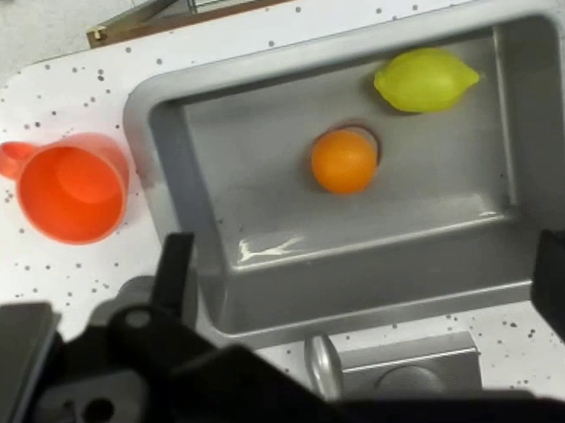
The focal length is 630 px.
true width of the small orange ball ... 4 centimeters
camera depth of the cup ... 36 centimeters
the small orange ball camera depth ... 38 centimeters
